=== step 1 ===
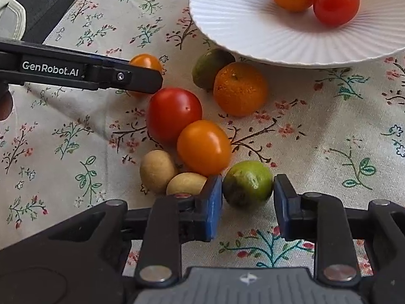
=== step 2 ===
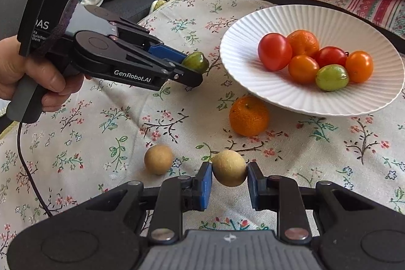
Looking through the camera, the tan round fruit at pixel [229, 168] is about six inches away.
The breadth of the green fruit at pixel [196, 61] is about one inch.
